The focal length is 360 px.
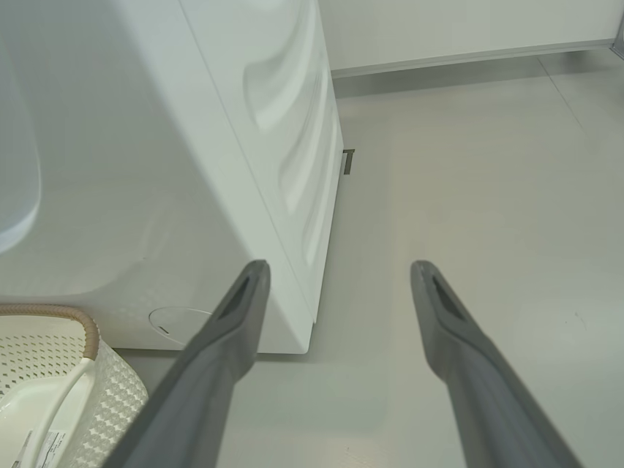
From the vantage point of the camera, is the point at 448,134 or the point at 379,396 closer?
the point at 379,396

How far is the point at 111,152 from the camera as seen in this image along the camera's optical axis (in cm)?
23.5

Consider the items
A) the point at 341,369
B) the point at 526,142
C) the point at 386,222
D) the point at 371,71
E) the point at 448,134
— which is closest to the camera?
the point at 341,369

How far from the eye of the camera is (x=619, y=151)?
629 mm

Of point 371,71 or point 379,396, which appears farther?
point 371,71

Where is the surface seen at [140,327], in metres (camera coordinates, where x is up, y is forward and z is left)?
(-0.113, 0.427, 0.207)

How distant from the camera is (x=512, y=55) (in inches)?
33.71

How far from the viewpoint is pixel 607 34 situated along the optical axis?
79.2 centimetres

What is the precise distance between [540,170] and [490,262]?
25.0cm

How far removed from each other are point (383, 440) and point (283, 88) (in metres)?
0.401

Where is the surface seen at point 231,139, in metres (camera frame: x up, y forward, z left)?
(0.069, 0.271, 0.059)

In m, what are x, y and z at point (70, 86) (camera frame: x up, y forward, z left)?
(0.081, 0.206, 0.133)

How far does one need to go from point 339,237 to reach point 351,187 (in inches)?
5.69

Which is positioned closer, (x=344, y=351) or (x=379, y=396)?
(x=379, y=396)

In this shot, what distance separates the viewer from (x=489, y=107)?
0.838m

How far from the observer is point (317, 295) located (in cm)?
49.3

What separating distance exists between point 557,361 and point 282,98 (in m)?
0.431

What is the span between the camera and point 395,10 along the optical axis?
32.62 inches

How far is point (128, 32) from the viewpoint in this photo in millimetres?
184

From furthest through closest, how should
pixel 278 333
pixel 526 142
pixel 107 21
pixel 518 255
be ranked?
1. pixel 526 142
2. pixel 518 255
3. pixel 278 333
4. pixel 107 21

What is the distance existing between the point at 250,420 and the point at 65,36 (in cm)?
40.3

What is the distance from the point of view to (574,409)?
34.9cm

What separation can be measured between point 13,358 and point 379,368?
1.645ft
